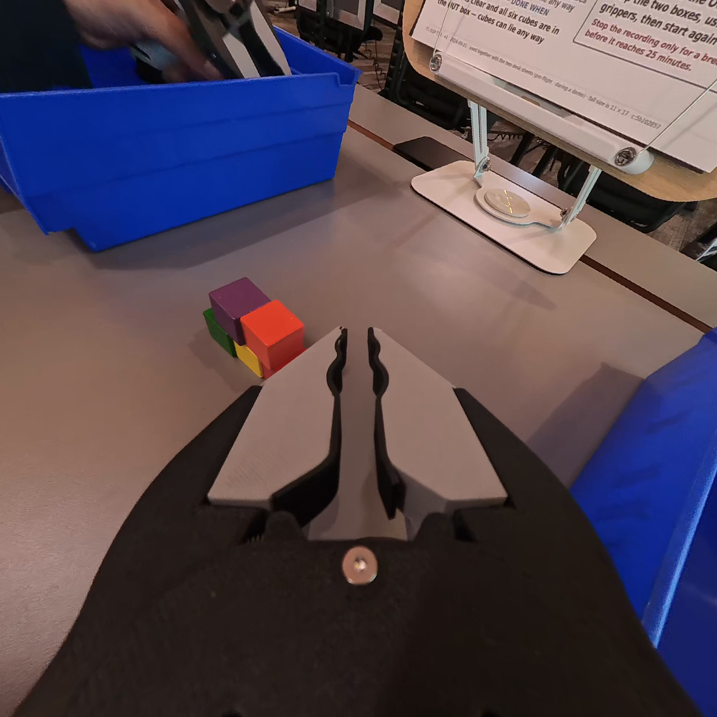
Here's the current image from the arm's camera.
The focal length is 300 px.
How far off is the spot at (372, 259) from whoever took this picture, in cm? Answer: 29.6 centimeters
Could you tell me how far apart the spot at (277, 391) and the spot at (372, 259) really are, in cm? Answer: 23.3 centimeters
Not the pixel distance, the real one: how far is the spot at (584, 474) from the spot at (379, 183), in cm? Answer: 37.5 centimeters
How far is the spot at (584, 474) from me, looking through this camera, in cm? Answer: 19.4 centimeters
